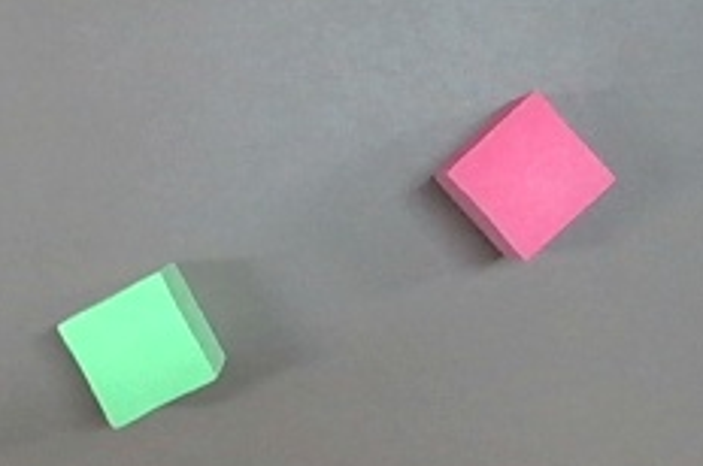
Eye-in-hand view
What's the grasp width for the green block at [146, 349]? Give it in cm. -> Somewhere near 6.3 cm.
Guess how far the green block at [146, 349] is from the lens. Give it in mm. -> Depth: 576 mm.
